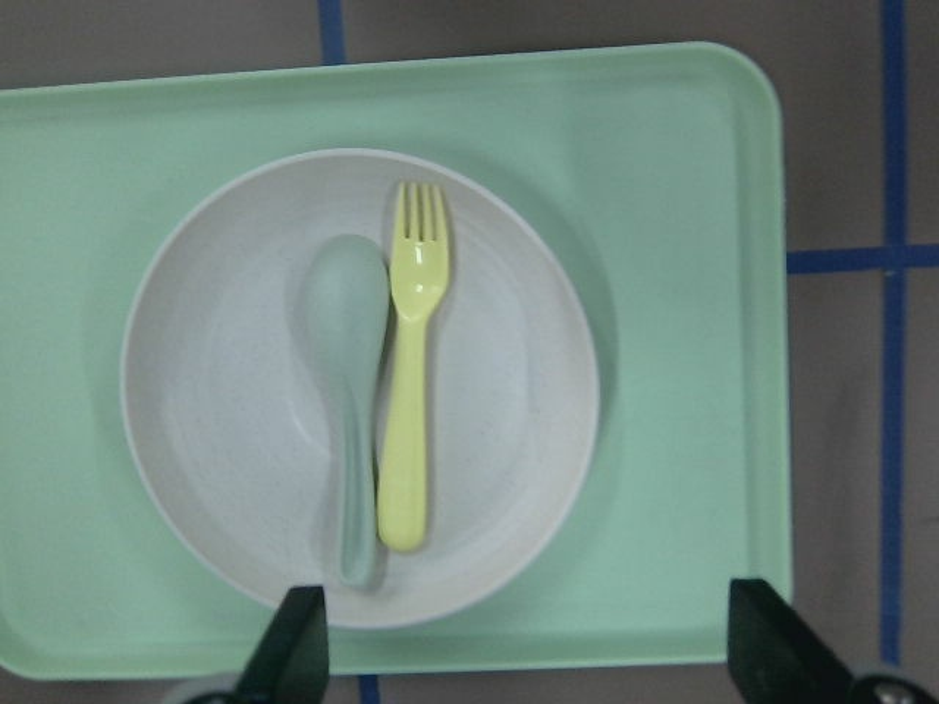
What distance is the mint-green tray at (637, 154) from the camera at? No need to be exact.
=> Close to 294 mm.
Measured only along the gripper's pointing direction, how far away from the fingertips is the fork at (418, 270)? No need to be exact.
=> 140 mm forward.
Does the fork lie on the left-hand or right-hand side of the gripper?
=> Looks like left.
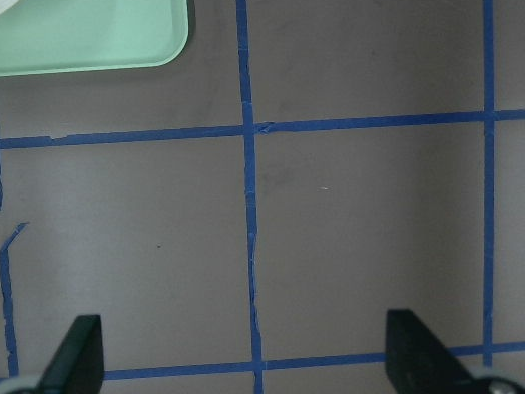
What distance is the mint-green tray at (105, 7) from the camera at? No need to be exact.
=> Close to 432 mm.
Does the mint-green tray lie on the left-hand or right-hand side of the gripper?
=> Looks like left.
